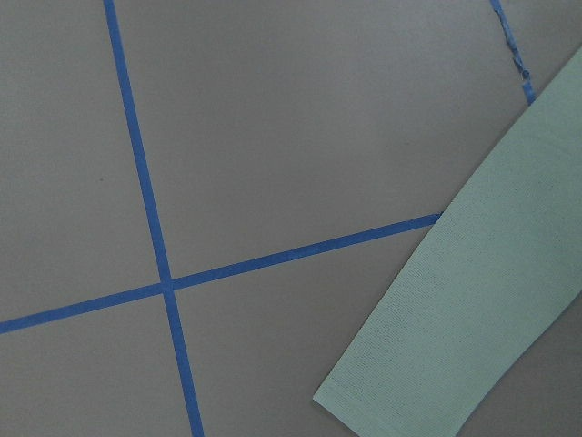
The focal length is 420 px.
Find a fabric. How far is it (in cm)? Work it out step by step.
Pixel: (494, 272)
Opposite edges: (440, 219), (560, 312)
Span in pixels = √((560 - 440)² + (312 - 219)²) = 152 px
Physical span ≈ 14.4 cm
Depth = focal length × physical span / span in pixels = 420 × 14.4 / 152 = 39.8 cm
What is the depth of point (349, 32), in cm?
44.3
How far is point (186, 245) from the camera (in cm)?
39.8
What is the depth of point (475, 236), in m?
0.413
